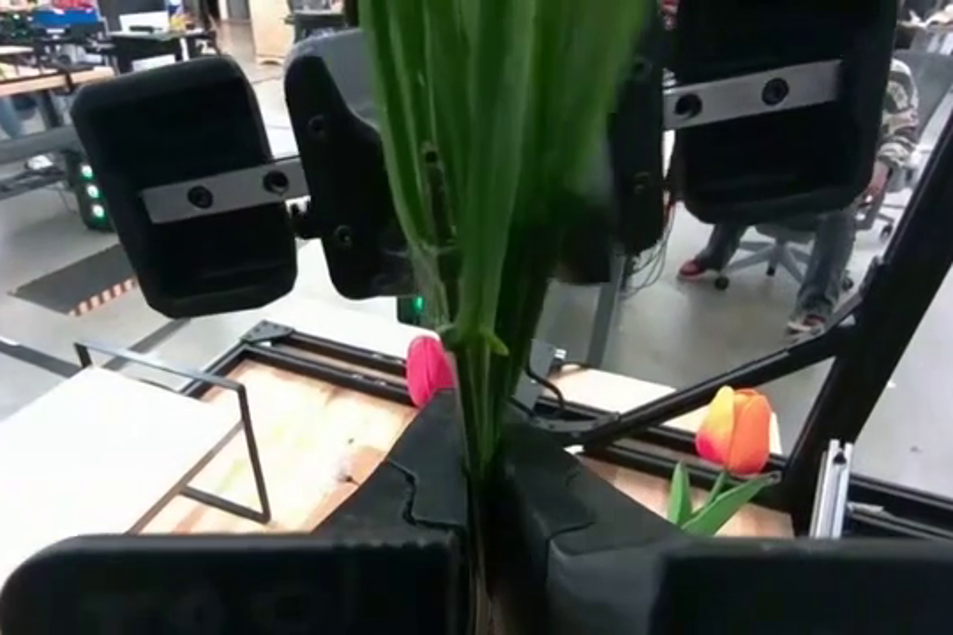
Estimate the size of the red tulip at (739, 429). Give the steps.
True size ~ 4.6 cm
Opposite edges: (722, 466), (758, 391)
Size in the image = sqrt((758 - 722)**2 + (466 - 391)**2) = 83 px
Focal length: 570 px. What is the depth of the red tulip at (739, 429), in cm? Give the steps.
Depth = focal length * true size / size in the image = 570 * 4.6 / 83 = 31.6 cm
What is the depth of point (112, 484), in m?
0.45
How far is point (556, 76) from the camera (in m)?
0.07
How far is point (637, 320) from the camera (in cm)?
257.3
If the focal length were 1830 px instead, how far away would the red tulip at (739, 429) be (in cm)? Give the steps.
Depth = focal length * true size / size in the image = 1830 * 4.6 / 83 = 101.4 cm
